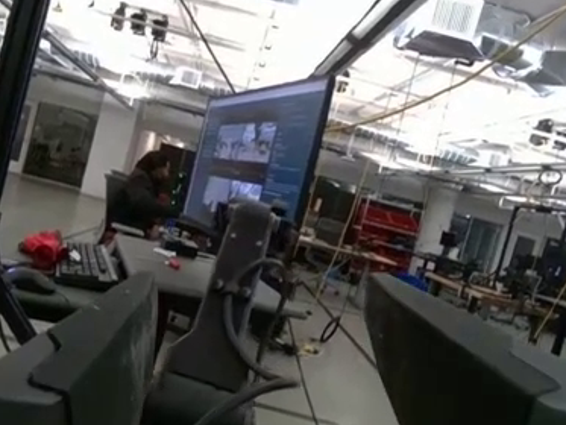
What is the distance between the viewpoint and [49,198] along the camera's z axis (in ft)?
16.222

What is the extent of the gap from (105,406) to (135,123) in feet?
18.505

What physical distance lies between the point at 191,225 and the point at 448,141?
4573mm

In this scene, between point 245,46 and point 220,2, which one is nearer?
point 220,2

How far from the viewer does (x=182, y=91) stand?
5375mm

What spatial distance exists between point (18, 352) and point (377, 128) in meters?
5.543

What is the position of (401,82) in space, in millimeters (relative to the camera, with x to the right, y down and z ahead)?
(1165, -1307, 5135)

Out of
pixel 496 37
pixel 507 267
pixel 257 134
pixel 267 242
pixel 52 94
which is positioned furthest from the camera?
pixel 507 267

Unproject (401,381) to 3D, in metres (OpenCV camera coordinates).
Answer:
(0.021, 0.031, 0.093)

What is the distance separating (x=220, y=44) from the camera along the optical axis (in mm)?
5192

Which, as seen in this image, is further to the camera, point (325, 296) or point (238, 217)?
point (325, 296)

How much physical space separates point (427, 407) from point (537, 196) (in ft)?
20.499

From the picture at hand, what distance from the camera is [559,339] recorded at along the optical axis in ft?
15.907

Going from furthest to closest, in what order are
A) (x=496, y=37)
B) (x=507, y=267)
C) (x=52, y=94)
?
1. (x=507, y=267)
2. (x=52, y=94)
3. (x=496, y=37)

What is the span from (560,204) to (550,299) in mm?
1243

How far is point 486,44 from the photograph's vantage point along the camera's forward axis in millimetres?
3871

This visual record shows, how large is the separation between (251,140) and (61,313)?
641 mm

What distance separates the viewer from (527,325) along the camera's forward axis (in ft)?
16.626

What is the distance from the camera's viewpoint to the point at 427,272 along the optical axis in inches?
225.05

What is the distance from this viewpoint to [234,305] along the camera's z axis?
39.6 cm

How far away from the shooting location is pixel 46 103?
5.167 meters

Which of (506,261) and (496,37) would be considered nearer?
(496,37)

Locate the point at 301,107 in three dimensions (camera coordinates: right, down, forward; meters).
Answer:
(0.037, -0.237, 1.119)
